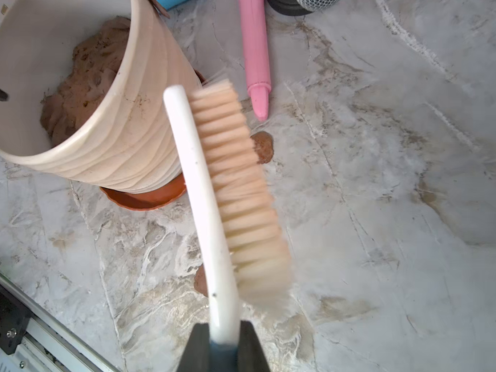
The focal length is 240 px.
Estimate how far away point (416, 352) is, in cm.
23.4
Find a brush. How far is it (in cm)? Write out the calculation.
Location: (244, 249)
Endpoints: (200, 250), (282, 238)
Size in the image = √((282 - 200)² + (250 - 238)²) = 83 px
Real size ≈ 3.1 cm
Depth = focal length × real size / size in the image = 240 × 3.1 / 83 = 9.0 cm
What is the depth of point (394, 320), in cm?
24.4
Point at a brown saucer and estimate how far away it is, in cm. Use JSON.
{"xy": [145, 201], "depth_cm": 36.0}
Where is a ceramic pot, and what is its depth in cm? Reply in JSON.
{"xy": [118, 154], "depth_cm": 22.7}
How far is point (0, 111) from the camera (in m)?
0.257
